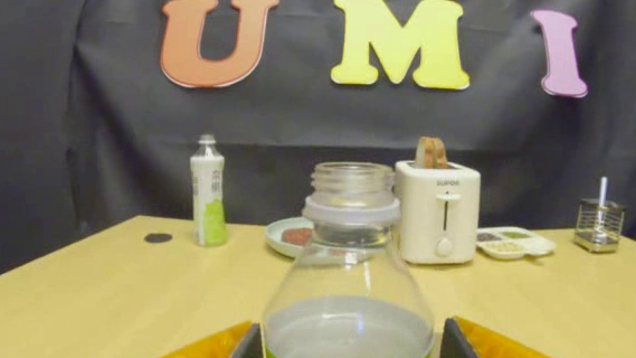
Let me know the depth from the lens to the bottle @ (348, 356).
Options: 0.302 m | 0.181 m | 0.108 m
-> 0.108 m
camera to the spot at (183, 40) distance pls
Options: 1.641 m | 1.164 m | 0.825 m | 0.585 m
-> 0.825 m
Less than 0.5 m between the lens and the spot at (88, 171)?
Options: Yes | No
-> No
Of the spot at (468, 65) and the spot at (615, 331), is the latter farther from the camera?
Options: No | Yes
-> No
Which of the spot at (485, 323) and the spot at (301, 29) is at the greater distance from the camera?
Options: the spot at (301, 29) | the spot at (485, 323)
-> the spot at (301, 29)
